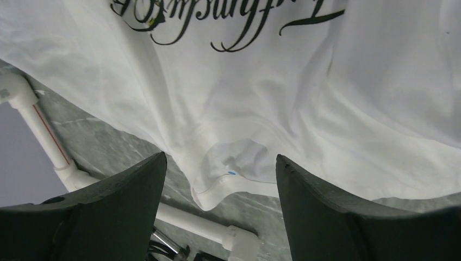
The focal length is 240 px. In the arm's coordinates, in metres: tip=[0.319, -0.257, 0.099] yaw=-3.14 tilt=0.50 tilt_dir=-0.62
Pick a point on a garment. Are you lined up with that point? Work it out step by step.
Garment: at (241, 81)
Spot straight below the gripper: (261, 104)
Offset right in the image ≈ -0.019 m
Offset up in the image ≈ 0.020 m
Image right, in the arm's axes = (cos(yaw), sin(yaw)) = (cos(-3.14), sin(-3.14)) = (-1.000, -0.002)
Image up, in the arm's axes = (-sin(yaw), cos(yaw)) = (0.002, -1.000)
Move = offset right × image right + offset up × image up = -0.019 × (-1.000, -0.002) + 0.020 × (0.002, -1.000) = (0.019, -0.020) m
New position = tip + move = (0.319, -0.257) + (0.019, -0.020) = (0.338, -0.277) m
Length of the move = √(0.019² + (-0.020)²) = 0.028 m
Lined up (within 0.02 m)? 0.028 ≥ 0.02, so no
